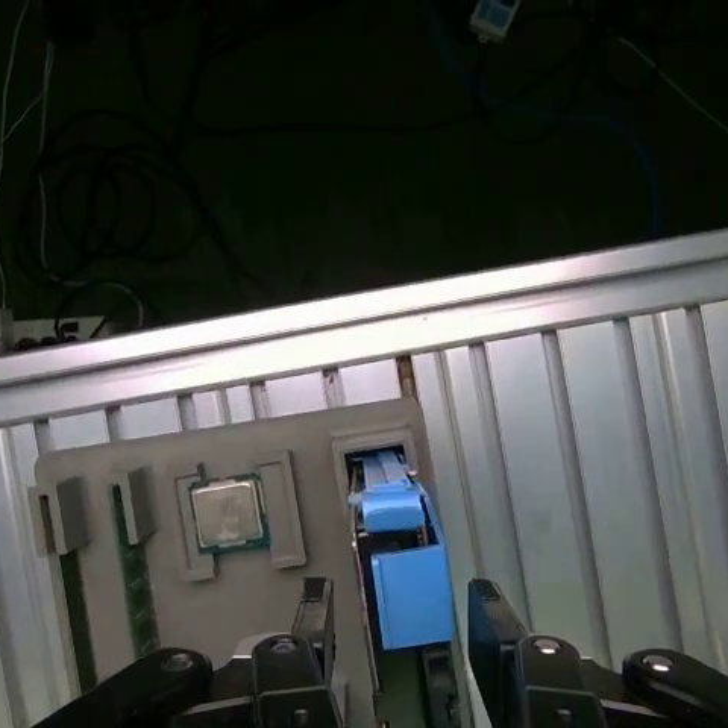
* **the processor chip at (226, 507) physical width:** 3.4 cm
